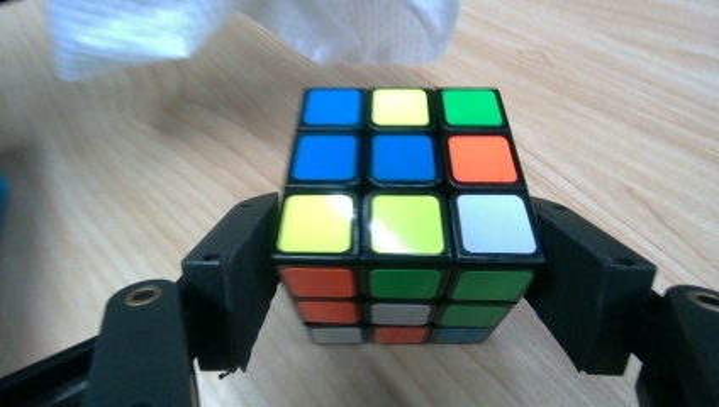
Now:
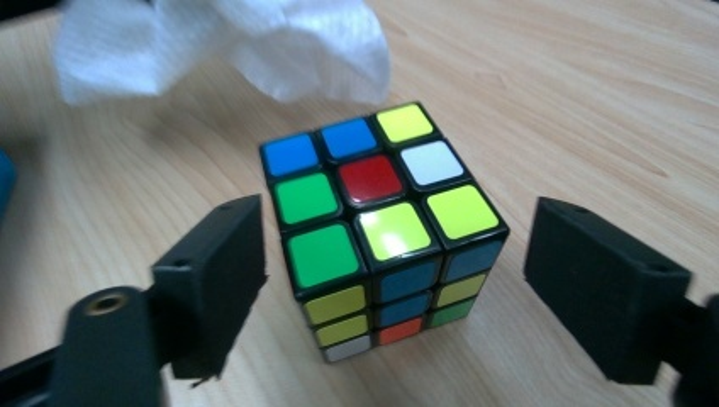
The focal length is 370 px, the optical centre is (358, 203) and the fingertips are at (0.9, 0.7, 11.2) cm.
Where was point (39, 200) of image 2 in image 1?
[42, 216]
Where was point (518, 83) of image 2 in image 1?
[564, 60]
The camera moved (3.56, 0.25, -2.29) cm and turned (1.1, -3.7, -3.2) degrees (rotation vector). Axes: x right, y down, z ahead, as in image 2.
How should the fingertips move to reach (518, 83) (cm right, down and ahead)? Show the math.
In image 1: (564, 60)
Lens distortion: small
With the camera's turn undone = (564, 60) rotated by (-1.1, 3.7, 3.2) degrees = (603, 75)
Disparity in x = 603 − 518 = 85 px
Pixels from centre = 603 − 358 = 245 px
Depth = (focal length × move right − pixels from centre × move ahead) ÷ disparity = (370 × 3.56 − 245 × (-2.29)) ÷ 85 = (1317.2 − (-561.05)) ÷ 85 = 1878.25 ÷ 85 = 22.1 cm
Right of the camera = (x − centre x) × depth ÷ focal length = (518 − 358) × 22.1 ÷ 370 = 9.6 cm
Down from the camera = (y − centre y) × depth ÷ focal length = (83 − 203) × 22.1 ÷ 370 = -7.2 cm
From the fingertips = (right, down, depth) − fingertips = (9.6, -7.2, 22.1) − (0.9, 0.7, 11.2) = (8.7, -7.9, 10.9) cm
Between the fingers? no
